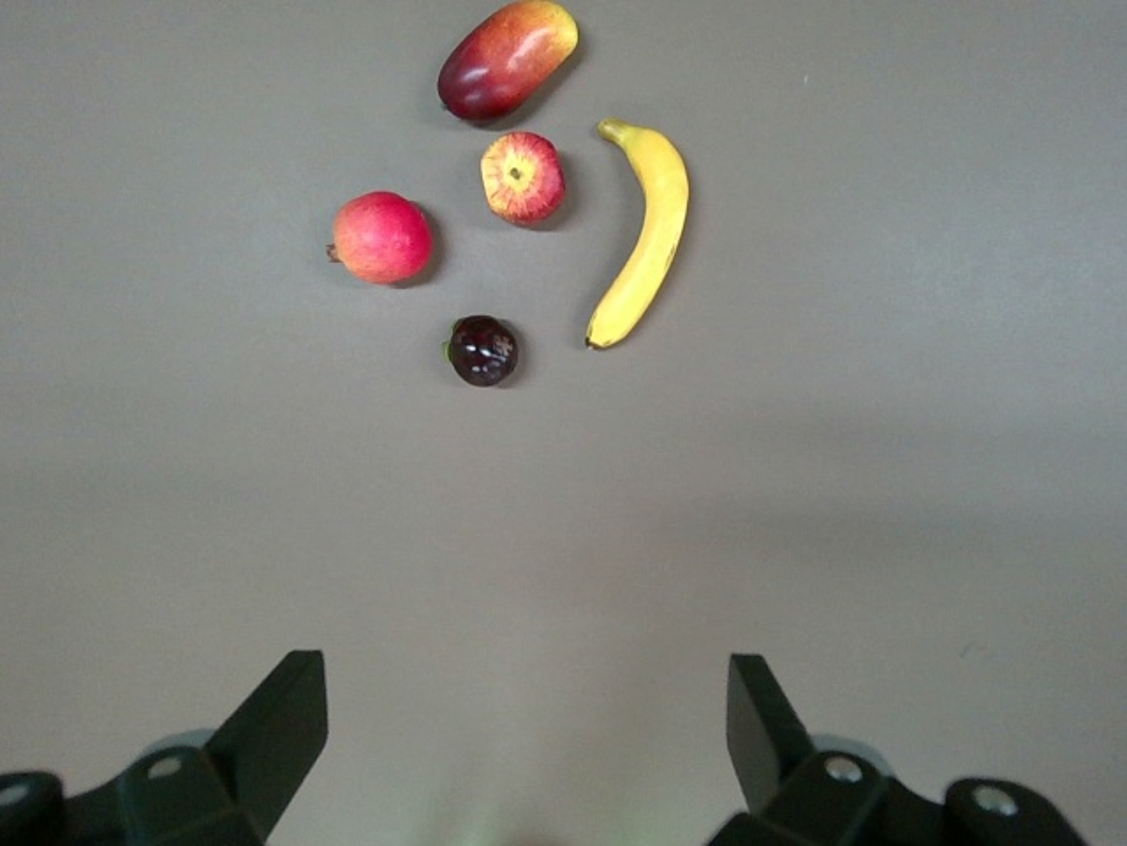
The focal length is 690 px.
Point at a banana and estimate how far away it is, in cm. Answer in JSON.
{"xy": [655, 159], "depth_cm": 55.3}
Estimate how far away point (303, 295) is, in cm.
62.7
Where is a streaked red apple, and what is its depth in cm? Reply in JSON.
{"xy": [522, 175], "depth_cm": 53.6}
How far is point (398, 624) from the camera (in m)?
0.671
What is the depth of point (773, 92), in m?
0.568
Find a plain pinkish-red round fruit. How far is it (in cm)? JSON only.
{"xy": [381, 233], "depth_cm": 54.6}
